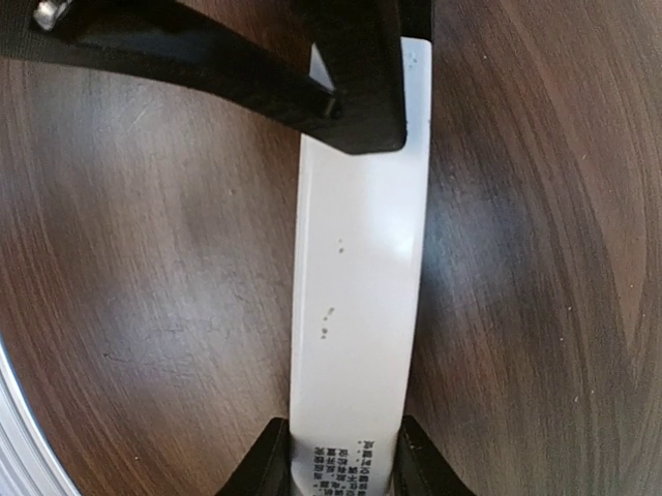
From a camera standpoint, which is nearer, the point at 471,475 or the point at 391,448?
the point at 391,448

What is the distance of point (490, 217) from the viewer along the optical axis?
0.333 feet

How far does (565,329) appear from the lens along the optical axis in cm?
10.4

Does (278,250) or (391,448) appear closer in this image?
(391,448)

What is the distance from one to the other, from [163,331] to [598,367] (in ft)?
0.532

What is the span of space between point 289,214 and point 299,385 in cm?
4.9

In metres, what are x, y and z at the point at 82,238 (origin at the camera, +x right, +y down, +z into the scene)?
(-0.093, -0.003, 0.106)

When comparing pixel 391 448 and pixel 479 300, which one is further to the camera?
pixel 479 300

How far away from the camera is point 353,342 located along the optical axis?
7.7 centimetres

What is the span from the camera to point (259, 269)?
4.11 inches

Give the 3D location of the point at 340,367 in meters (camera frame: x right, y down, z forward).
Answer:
(0.001, 0.028, 0.078)

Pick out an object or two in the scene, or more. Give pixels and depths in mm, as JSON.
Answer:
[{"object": "bar", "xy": [357, 258], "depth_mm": 76}]

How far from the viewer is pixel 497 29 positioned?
96 millimetres

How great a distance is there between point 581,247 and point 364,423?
0.092m

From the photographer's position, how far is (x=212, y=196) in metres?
0.103

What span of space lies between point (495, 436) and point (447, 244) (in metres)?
0.076

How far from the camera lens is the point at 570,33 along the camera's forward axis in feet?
0.309

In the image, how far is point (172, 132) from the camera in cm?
10.1
